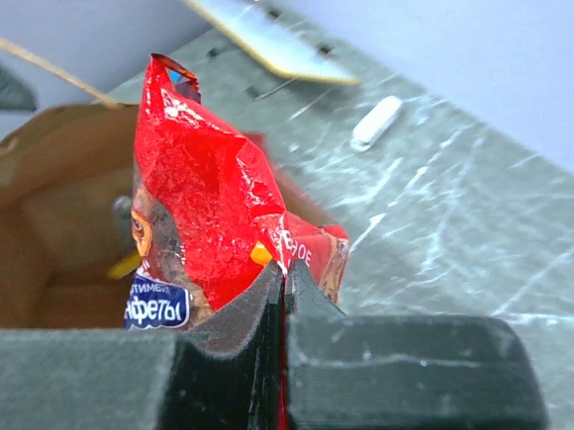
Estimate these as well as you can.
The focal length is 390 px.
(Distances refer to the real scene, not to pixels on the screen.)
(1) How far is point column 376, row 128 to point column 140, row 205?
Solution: about 498 mm
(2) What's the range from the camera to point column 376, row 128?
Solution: about 606 mm
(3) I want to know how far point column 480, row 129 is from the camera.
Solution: about 649 mm
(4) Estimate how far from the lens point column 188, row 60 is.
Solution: about 729 mm
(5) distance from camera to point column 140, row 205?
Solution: about 171 mm
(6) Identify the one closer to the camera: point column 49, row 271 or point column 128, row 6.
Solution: point column 49, row 271
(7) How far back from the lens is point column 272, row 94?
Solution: about 688 mm
